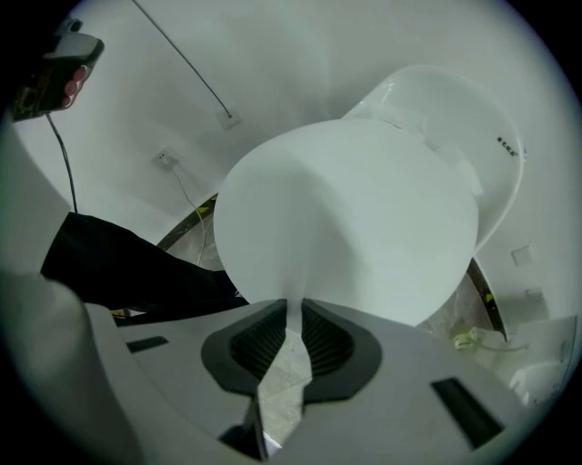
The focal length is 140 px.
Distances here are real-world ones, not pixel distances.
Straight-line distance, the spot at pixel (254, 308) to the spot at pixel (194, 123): 701 mm.
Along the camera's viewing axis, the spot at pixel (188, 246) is 704 mm out.
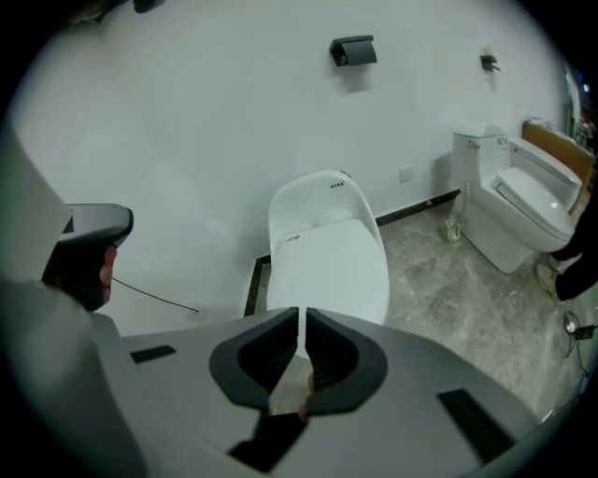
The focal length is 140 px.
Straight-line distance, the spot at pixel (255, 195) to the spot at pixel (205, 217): 389 mm.
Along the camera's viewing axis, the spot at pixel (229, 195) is 803 mm out.
